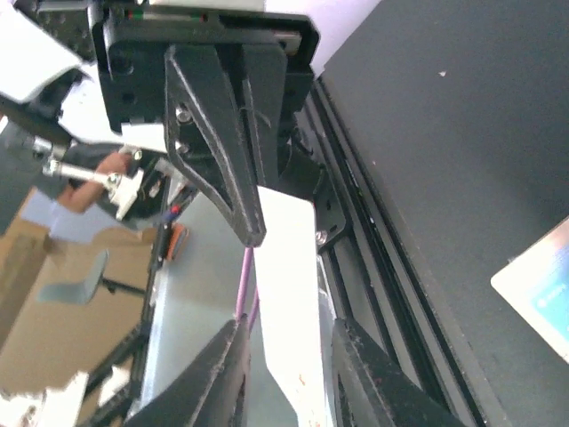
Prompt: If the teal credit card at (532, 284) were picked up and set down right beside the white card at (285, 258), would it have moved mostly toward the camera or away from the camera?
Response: toward the camera

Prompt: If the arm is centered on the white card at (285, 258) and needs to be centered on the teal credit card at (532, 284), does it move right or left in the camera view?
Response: right

